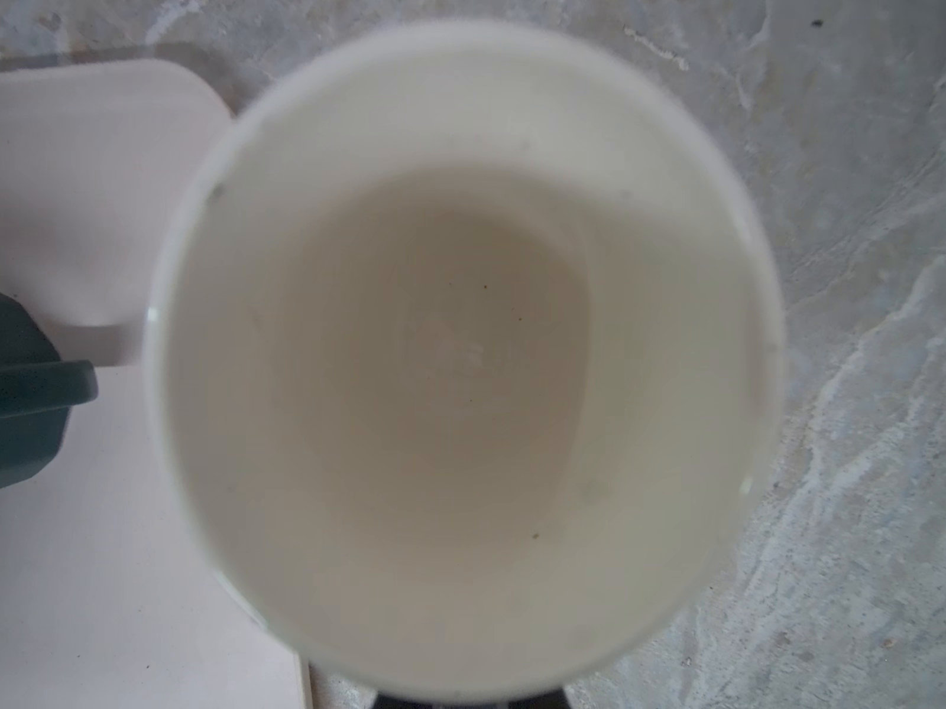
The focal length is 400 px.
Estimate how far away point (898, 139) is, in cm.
15.3
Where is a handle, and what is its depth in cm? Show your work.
Location: (28, 380)
Edge pixels: (7, 366), (11, 415)
Size in pixels = √((11 − 7)² + (415 − 366)²) = 49 px
True size ≈ 1.8 cm
Depth = focal length × true size ÷ size in pixels = 400 × 1.8 ÷ 49 = 14.7 cm
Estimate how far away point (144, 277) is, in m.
0.172
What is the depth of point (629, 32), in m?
0.154
